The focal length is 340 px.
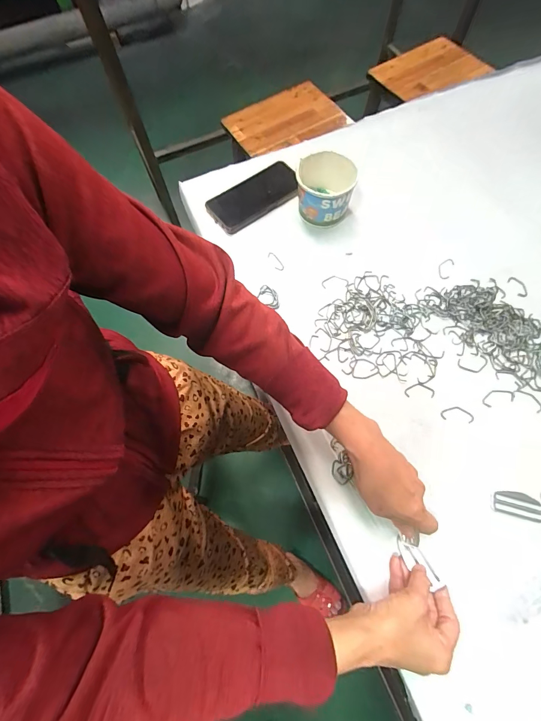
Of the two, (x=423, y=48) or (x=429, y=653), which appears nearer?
(x=429, y=653)

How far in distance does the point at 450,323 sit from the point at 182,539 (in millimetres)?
517

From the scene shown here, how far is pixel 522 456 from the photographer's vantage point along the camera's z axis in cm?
41.9

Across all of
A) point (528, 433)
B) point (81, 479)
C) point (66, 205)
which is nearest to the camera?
point (66, 205)

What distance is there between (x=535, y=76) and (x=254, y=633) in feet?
3.210

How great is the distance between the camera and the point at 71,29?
1770 millimetres

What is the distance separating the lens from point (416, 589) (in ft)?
1.062

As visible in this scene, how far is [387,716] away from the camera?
0.896 meters

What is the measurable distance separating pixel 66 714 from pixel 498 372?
54.7 centimetres

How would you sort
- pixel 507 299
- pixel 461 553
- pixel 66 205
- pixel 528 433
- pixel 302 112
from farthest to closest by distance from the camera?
pixel 302 112, pixel 507 299, pixel 528 433, pixel 461 553, pixel 66 205

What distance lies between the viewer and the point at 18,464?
235 millimetres

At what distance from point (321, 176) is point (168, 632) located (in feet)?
1.960

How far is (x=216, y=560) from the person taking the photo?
0.579m

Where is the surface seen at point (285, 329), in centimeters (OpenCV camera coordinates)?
(1.6, -3.1, 34.6)

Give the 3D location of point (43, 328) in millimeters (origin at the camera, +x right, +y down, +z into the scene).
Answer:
(-108, -15, 163)

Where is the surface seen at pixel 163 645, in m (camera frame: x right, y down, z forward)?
(-0.084, 0.227, 0.267)

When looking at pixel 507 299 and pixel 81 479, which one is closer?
pixel 81 479

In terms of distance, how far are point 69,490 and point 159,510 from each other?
250mm

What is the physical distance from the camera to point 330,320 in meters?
0.500

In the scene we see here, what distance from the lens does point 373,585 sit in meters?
0.375

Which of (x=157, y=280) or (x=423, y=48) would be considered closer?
(x=157, y=280)

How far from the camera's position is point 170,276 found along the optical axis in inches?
10.66

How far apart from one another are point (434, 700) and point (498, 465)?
0.837 feet
